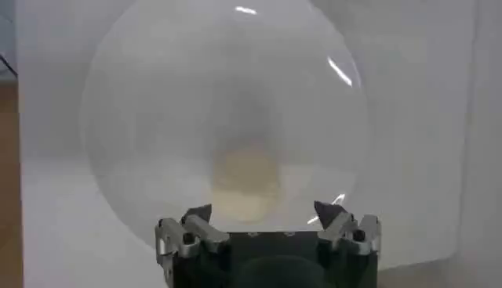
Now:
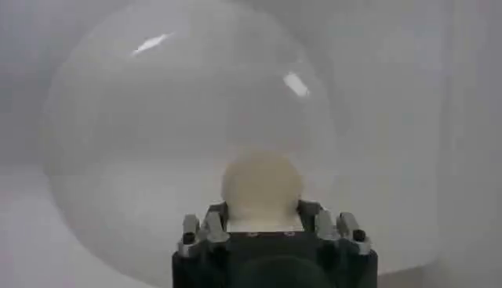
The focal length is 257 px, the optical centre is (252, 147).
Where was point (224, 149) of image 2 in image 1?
[257, 131]
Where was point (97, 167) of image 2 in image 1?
[134, 142]
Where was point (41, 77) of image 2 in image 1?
[83, 49]
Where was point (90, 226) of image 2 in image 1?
[125, 200]
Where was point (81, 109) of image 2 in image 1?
[121, 82]
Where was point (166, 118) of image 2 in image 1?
[202, 96]
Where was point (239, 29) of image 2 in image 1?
[277, 11]
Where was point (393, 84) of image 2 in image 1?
[420, 75]
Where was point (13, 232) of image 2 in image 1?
[50, 203]
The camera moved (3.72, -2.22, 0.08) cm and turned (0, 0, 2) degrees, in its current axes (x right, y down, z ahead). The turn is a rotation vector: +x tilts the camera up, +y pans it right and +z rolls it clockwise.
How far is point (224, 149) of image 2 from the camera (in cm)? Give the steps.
Same point in image 1: (257, 131)
Lens distortion: small
Without the rotation = (257, 131) rotated by (0, 0, -2) degrees = (256, 131)
Parallax in x = 256 - 224 = 32 px
Pixels from centre = 256 - 252 = 4 px
Depth = (focal length * move right - pixels from centre * move ahead) / parallax = (257 * 3.72 - 4 * 0.08) / 32 = (956.04 - 0.32) / 32 = 955.72 / 32 = 29.9 cm
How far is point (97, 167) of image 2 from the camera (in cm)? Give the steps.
Same point in image 1: (134, 142)
Lens distortion: small
Without the rotation = (134, 142) rotated by (0, 0, -2) degrees = (134, 146)
Parallax in x = 134 - 97 = 37 px
Pixels from centre = 134 - 252 = -118 px
Depth = (focal length * move right - pixels from centre * move ahead) / parallax = (257 * 3.72 - (-118) * 0.08) / 37 = (956.04 - (-9.44)) / 37 = 965.48 / 37 = 26.1 cm
